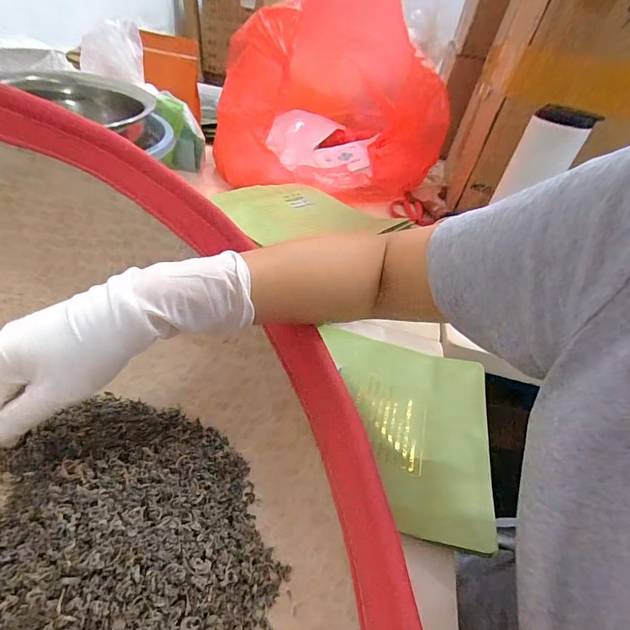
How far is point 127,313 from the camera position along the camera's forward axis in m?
0.223

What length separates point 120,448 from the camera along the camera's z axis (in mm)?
270

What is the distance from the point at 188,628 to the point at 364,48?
102.1cm

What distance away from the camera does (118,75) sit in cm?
76.1

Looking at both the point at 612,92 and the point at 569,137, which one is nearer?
the point at 569,137

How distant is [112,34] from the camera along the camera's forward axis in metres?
0.706

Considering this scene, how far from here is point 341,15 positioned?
815 mm

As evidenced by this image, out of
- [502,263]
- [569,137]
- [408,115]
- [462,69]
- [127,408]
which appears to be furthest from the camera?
[462,69]

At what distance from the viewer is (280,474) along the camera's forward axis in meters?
0.306

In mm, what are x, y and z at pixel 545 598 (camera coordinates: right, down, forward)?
(131, 164, 222)

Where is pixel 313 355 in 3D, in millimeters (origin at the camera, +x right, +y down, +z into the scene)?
(-3, 37, 331)

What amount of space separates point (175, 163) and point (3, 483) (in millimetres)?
670

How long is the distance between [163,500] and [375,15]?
87.8cm

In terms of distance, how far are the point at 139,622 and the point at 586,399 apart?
0.269 m

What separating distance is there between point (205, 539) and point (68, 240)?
333 mm

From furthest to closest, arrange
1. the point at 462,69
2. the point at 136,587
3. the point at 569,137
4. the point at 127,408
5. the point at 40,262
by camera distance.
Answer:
the point at 462,69 > the point at 569,137 > the point at 40,262 > the point at 127,408 > the point at 136,587

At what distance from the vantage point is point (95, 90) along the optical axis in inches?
25.36

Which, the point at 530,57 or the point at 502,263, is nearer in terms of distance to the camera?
the point at 502,263

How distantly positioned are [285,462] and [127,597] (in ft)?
0.482

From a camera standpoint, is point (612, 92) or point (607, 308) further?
point (612, 92)

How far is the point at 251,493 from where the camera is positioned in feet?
0.979

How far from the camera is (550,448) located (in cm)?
22.3

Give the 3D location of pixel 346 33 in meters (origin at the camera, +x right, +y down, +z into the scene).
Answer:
(0.050, -0.533, 0.874)
